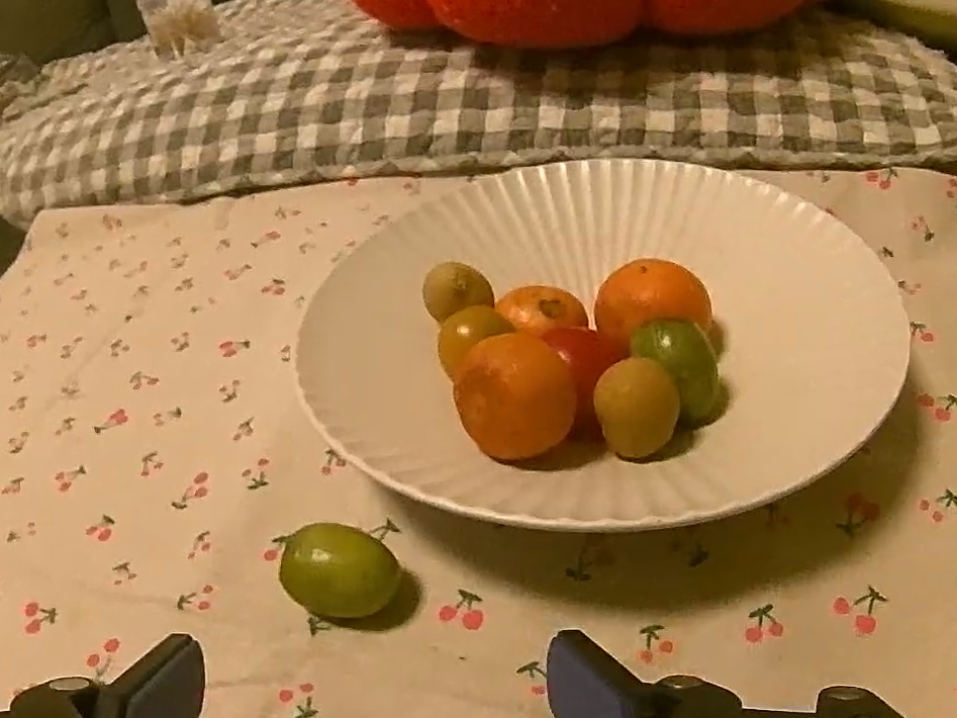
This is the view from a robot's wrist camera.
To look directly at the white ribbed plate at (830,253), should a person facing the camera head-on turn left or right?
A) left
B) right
A
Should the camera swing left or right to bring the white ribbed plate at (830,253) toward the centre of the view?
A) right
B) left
A
